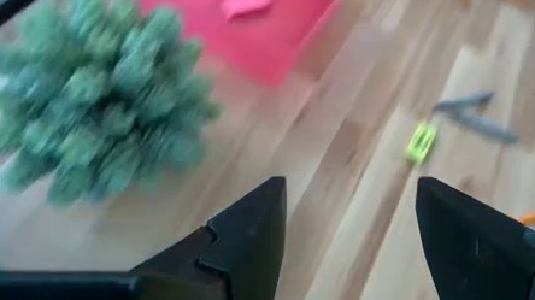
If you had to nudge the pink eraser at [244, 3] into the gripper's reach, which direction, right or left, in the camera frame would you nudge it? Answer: right
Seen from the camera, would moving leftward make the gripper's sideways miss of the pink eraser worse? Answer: no
